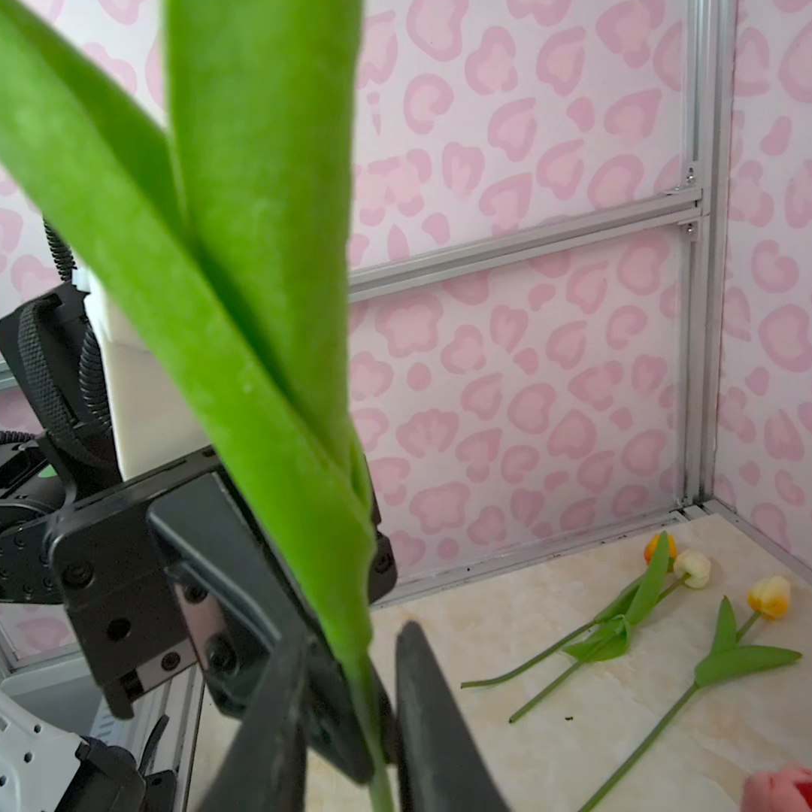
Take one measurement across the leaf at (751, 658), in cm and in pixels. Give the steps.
Real size ≈ 9.6 cm
Edge pixels: (694, 673), (787, 649)
Size in pixels = √((787 − 694)² + (673 − 649)²) = 96 px
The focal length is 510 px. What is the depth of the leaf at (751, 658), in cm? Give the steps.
Distance = focal length × real size ÷ size in pixels = 510 × 9.6 ÷ 96 = 51.0 cm
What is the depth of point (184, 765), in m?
0.53
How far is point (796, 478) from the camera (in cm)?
59.4
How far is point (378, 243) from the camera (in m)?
0.61
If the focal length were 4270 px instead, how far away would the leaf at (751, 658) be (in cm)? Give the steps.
Distance = focal length × real size ÷ size in pixels = 4270 × 9.6 ÷ 96 = 427.0 cm
